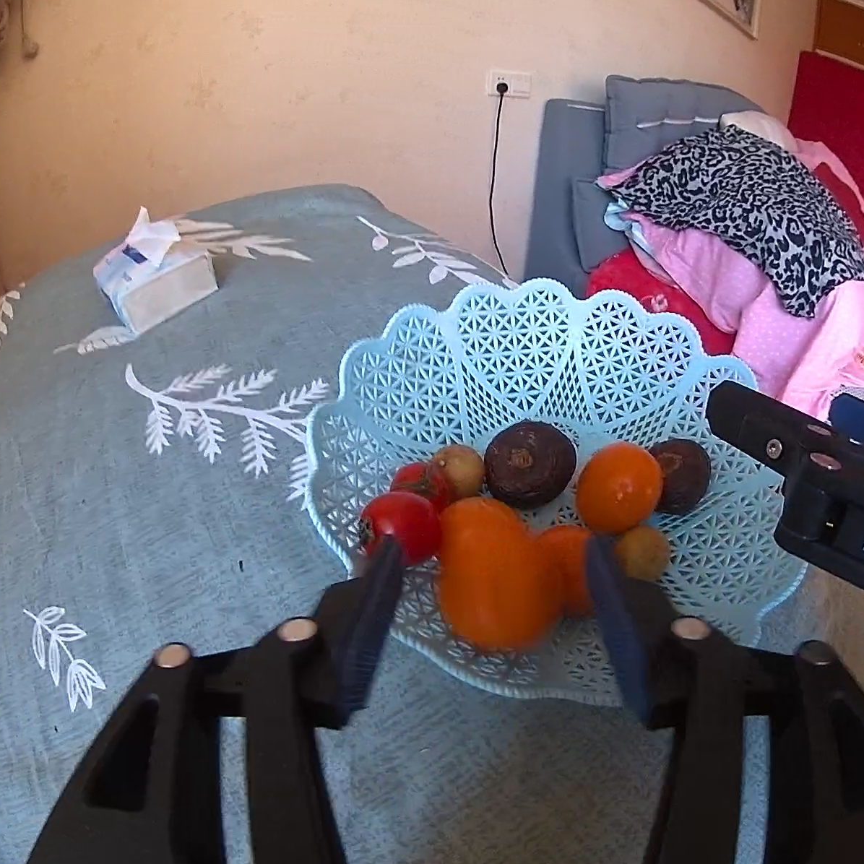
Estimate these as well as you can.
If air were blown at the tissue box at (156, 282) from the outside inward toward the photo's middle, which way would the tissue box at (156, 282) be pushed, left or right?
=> right
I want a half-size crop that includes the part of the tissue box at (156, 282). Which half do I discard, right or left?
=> right
